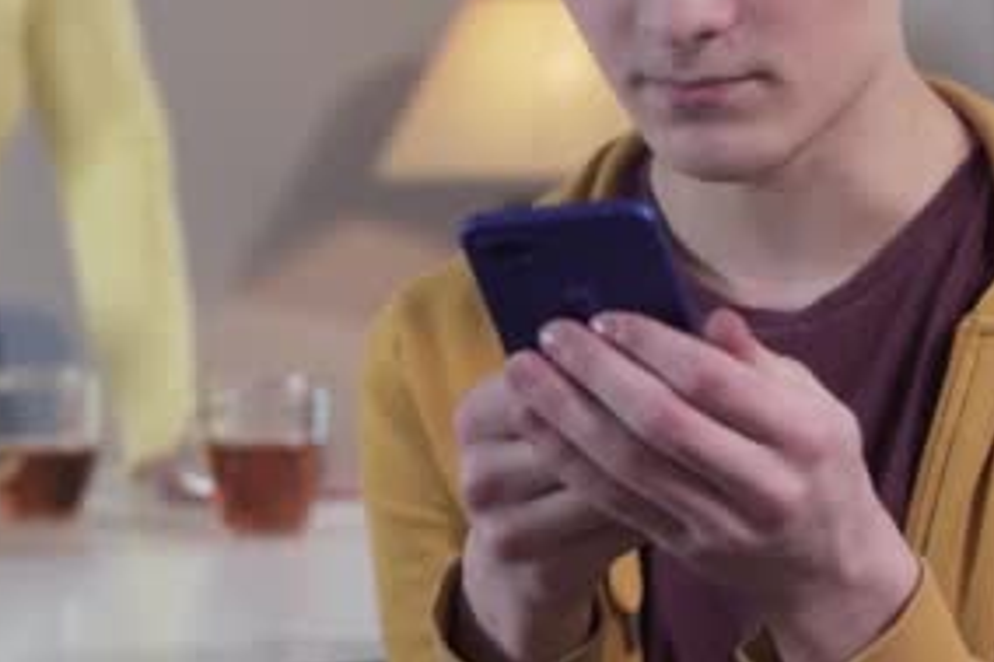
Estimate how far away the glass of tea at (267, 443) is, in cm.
181.8
